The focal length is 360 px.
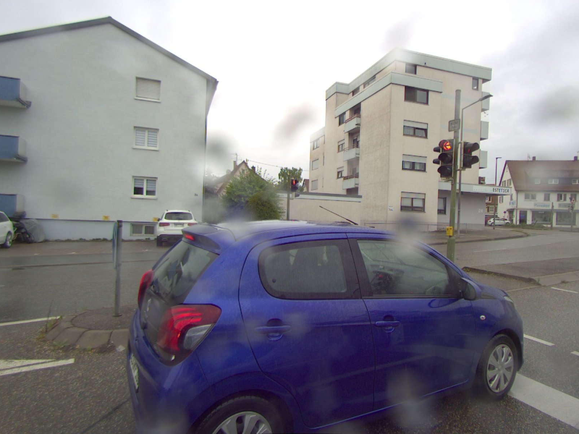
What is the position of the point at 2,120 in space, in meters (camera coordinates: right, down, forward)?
(-14.08, -4.55, 17.98)

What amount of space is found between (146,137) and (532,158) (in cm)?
7633

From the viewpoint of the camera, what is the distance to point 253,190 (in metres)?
17.9

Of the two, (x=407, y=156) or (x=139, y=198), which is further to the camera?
(x=407, y=156)

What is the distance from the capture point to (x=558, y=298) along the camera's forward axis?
6.41 m

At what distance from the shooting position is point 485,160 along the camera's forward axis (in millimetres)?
34449

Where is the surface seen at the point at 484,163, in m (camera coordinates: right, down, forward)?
(19.11, -5.06, 34.37)

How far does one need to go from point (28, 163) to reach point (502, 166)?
79583 millimetres

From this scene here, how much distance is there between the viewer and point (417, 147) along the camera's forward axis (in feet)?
97.9

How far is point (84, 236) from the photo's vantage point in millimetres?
19187

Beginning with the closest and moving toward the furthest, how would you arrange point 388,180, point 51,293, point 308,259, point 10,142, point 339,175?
point 308,259 < point 10,142 < point 51,293 < point 388,180 < point 339,175

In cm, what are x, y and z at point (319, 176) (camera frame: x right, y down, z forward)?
(408, -522, 4793)

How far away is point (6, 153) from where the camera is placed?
17.1 meters

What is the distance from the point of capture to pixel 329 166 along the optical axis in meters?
40.1

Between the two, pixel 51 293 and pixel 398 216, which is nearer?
pixel 51 293

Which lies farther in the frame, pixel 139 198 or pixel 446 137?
pixel 139 198

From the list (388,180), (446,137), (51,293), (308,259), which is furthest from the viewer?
(388,180)

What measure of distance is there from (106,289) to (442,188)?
92.9ft

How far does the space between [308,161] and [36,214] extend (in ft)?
124

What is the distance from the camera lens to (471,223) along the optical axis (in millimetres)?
33984

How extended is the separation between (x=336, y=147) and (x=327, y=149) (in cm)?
229

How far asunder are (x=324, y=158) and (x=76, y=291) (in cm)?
2902

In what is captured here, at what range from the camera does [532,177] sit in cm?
6667
